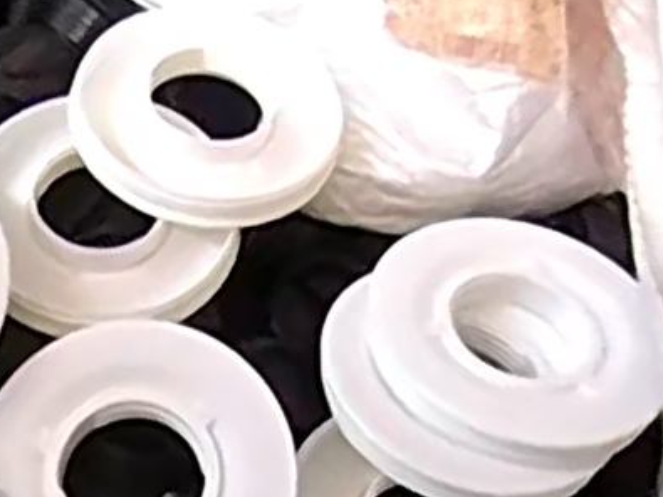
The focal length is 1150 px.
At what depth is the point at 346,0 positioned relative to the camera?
0.616 metres

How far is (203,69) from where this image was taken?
0.570 meters

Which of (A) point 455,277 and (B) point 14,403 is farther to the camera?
(A) point 455,277

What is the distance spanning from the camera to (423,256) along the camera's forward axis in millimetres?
536

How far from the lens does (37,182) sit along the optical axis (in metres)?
0.527

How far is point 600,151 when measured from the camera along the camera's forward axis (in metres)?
0.644

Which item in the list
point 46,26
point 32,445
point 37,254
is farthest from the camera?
point 46,26

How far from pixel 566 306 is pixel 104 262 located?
21.2cm

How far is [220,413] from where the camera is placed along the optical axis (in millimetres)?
478

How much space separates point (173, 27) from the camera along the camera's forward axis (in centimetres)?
59.3

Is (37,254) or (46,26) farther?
(46,26)

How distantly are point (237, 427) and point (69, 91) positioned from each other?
19.0 cm

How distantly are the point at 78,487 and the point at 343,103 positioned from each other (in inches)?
8.96

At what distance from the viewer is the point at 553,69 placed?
0.585m

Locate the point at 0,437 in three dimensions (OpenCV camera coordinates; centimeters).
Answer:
(-13.6, 7.8, 46.4)

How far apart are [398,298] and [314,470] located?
8.5cm

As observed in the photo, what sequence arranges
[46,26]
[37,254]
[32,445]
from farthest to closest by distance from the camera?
[46,26]
[37,254]
[32,445]

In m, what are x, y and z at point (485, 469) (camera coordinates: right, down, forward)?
(0.061, 0.089, 0.481)

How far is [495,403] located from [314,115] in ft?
0.561

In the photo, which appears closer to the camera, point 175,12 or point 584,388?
point 584,388

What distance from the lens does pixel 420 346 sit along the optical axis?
50.6 centimetres

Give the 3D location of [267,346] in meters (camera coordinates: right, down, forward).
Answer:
(-0.030, 0.046, 0.544)

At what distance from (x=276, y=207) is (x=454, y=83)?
0.363ft
